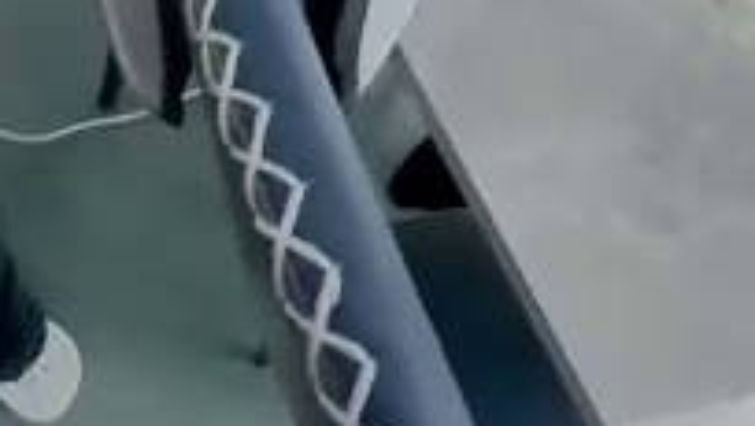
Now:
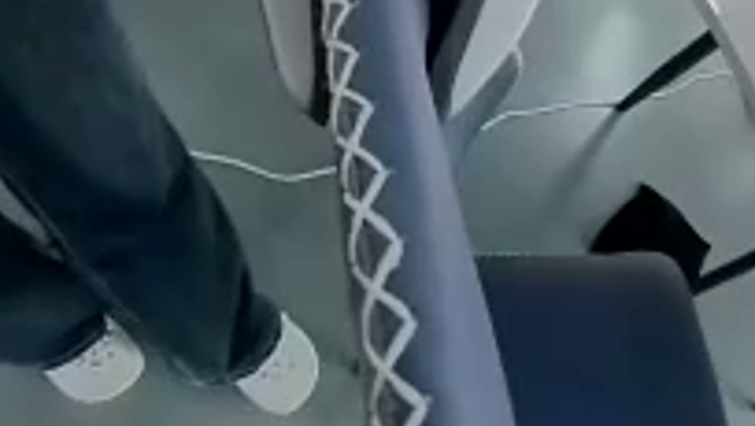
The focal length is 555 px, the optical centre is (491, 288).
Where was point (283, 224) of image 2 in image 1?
[38, 201]
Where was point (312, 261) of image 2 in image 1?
[70, 237]
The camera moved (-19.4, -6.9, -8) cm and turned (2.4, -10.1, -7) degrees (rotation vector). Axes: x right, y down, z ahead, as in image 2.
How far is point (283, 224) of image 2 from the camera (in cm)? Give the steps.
In image 1: (38, 201)
Lens distortion: too large to triangulate
Estimated depth ≈ 93.9 cm
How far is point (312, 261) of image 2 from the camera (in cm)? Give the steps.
In image 1: (70, 237)
Lens distortion: too large to triangulate
Estimated depth ≈ 93.9 cm
